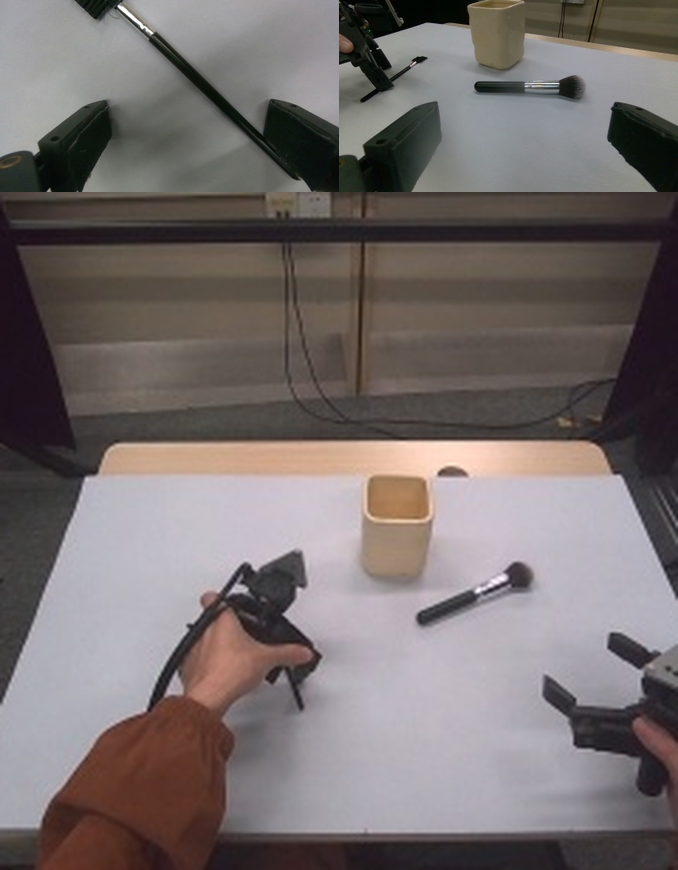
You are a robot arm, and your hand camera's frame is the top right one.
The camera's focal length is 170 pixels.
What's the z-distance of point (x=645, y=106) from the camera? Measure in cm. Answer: about 23.2 centimetres
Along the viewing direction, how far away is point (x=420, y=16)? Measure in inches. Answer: about 42.7 inches
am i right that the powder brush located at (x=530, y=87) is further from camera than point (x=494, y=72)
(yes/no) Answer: no
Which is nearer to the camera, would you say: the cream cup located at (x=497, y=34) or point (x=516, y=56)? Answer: the cream cup located at (x=497, y=34)
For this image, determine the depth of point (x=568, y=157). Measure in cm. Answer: about 17.7 centimetres
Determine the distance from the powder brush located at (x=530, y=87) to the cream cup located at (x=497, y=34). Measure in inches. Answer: about 4.1 inches
